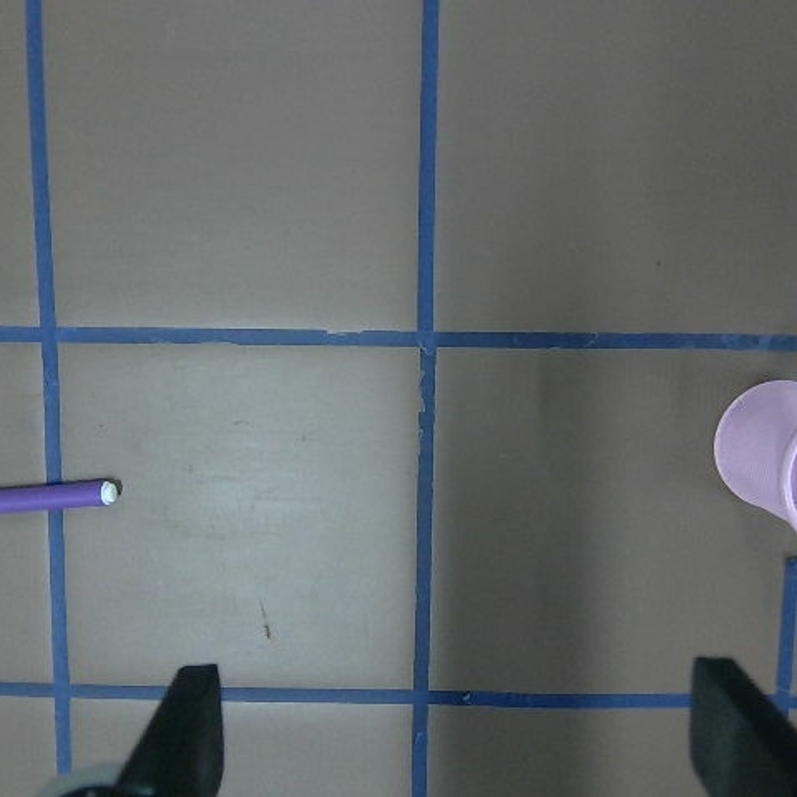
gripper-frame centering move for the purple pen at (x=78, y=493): left: 21 centimeters, then down: 4 centimeters
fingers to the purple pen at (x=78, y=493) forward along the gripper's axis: 33 centimeters
